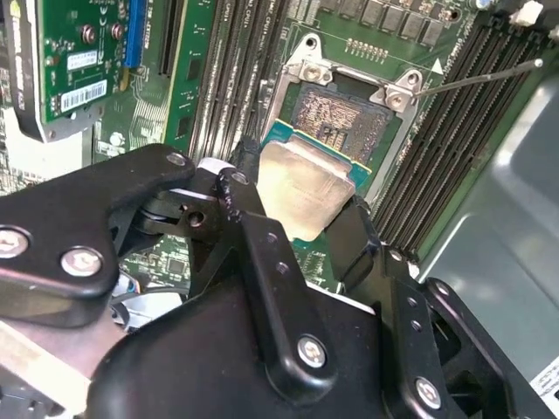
Operator: Looking at this photo, what's the depth of the surface at [33, 154]? (in centimetres) Digits only.
Robot: 20.5
Operator: Has the surface at [130, 107] got more than 13 cm of space between it and the camera?
Robot: Yep.
Operator: What's the distance to the surface at [156, 291] from the camera position? (in centimetres) Digits only.
Robot: 25.4
Operator: Find the distance between the surface at [500, 303] and the camera. (in centimetres) Digits only.
Robot: 16.6
Operator: The surface at [376, 270] vs the surface at [510, 196], which is nearer the lens?
Robot: surface at [376, 270]
